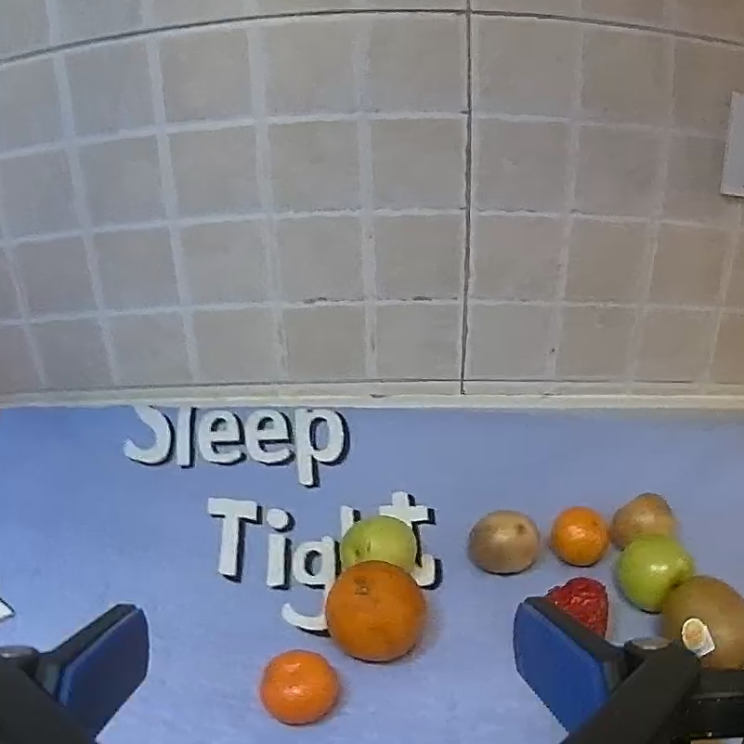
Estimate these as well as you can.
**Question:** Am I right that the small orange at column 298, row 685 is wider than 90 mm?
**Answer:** No.

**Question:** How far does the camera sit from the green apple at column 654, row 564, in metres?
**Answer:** Roughly 0.387 m.

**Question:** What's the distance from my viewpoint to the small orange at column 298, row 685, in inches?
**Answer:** Roughly 13.6 in.

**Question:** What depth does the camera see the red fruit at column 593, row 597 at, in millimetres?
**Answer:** Roughly 369 mm.

